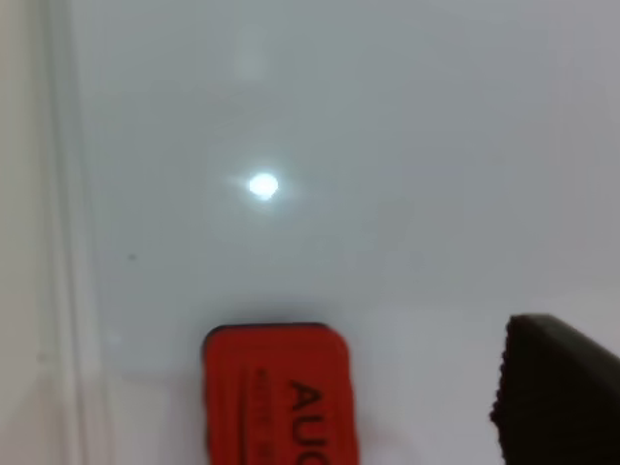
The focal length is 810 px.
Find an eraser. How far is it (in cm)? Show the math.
Location: (285, 396)
Endpoints: (203, 394), (353, 394)
Span in pixels = 353 - 203 = 150 px
Physical span ≈ 5.4 cm
Depth = focal length · physical span / span in pixels = 810 · 5.4 / 150 = 29.2 cm
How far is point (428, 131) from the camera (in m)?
0.312
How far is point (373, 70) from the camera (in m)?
0.315
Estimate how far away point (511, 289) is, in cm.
30.6
